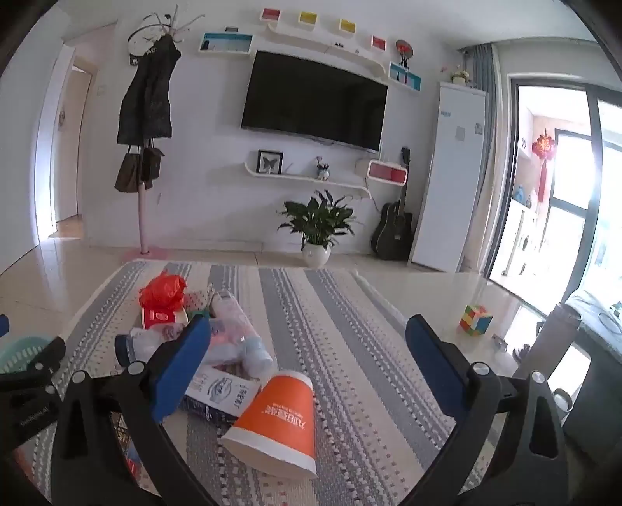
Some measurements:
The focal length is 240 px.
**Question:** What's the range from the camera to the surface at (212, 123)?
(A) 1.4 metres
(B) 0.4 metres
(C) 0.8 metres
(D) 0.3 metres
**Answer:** (A)

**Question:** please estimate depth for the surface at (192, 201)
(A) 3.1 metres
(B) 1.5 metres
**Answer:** (B)

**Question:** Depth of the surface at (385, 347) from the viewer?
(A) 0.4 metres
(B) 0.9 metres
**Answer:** (A)

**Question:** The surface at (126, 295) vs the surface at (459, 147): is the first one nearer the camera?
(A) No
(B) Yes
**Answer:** (B)

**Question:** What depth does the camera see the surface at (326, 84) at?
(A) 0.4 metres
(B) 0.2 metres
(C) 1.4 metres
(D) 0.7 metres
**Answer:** (C)

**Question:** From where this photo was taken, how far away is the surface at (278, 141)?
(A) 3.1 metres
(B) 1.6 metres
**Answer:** (B)

